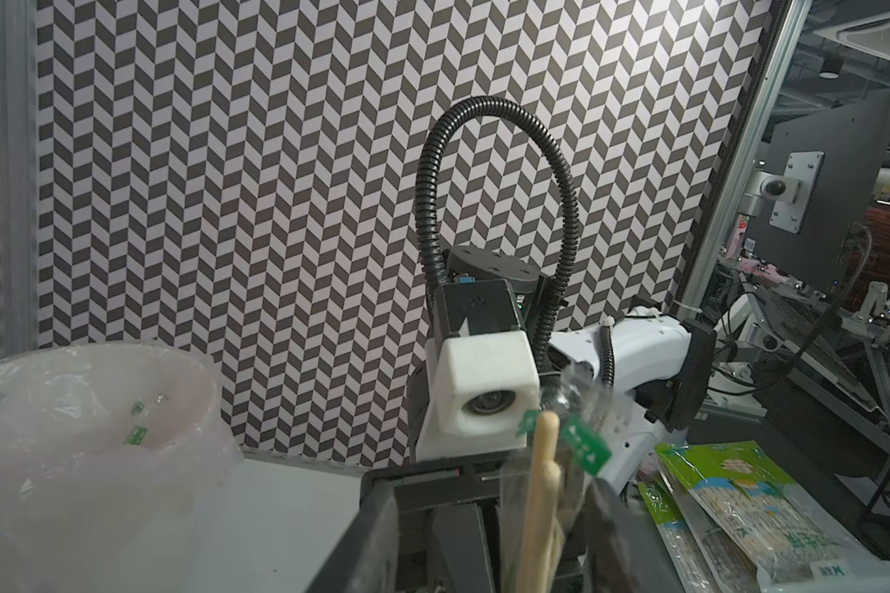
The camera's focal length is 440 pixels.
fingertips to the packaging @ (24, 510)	14.4 in
